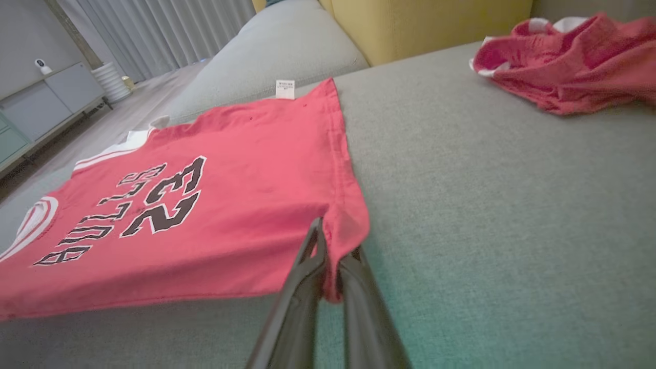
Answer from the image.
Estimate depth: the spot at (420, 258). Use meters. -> 0.16 meters
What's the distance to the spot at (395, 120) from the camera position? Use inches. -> 10 inches
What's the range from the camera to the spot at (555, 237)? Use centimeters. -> 15 centimeters
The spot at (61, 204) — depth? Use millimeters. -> 293 millimeters
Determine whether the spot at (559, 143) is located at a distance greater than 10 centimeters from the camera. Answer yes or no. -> yes
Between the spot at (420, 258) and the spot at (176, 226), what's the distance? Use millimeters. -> 180 millimeters
